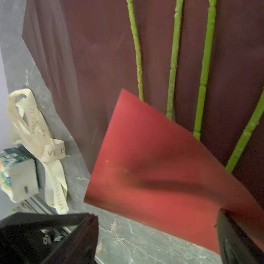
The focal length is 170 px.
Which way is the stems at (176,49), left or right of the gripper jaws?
right
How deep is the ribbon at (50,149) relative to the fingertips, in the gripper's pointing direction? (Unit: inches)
7
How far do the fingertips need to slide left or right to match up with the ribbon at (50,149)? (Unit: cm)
left by 17
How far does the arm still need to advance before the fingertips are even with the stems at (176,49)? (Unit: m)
0.09
